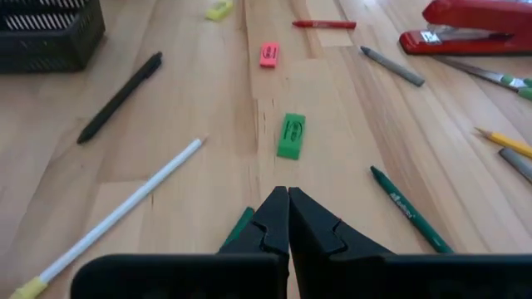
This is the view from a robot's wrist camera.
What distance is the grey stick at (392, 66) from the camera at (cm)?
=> Around 31.3 centimetres
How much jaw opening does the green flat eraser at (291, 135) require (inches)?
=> Around 0.8 inches
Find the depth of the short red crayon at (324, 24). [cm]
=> Around 36.9 centimetres
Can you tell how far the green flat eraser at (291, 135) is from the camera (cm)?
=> Around 24.8 centimetres
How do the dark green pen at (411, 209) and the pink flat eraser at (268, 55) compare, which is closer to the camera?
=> The dark green pen
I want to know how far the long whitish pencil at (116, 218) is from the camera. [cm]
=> Around 20.4 centimetres
